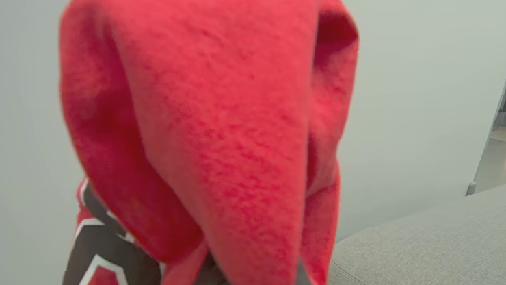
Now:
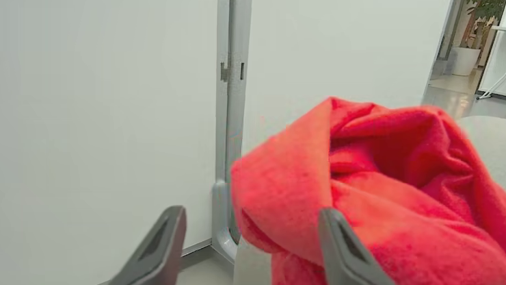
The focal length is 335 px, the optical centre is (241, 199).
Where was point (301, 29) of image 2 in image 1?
[362, 89]
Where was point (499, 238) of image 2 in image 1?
moved
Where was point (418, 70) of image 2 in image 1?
[477, 127]
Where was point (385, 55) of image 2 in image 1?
[444, 112]
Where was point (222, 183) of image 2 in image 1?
hidden
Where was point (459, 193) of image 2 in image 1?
moved
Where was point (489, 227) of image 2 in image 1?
moved
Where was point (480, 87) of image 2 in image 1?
out of view
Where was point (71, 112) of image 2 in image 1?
hidden
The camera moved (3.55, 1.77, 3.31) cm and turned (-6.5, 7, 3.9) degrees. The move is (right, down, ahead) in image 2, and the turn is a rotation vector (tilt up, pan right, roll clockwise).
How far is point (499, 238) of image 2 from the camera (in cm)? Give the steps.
Same point in image 1: it moved, so can't triangulate
Depth ≈ 14.2 cm
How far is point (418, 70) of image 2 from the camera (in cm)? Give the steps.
Same point in image 1: (477, 127)
Lens distortion: small
Corrected for the turn = (477, 127) rotated by (6.5, -7, -3.9) degrees = (420, 79)
Parallax in y = 79 - 70 = 9 px, too small to triangulate
Depth ≈ 120.8 cm
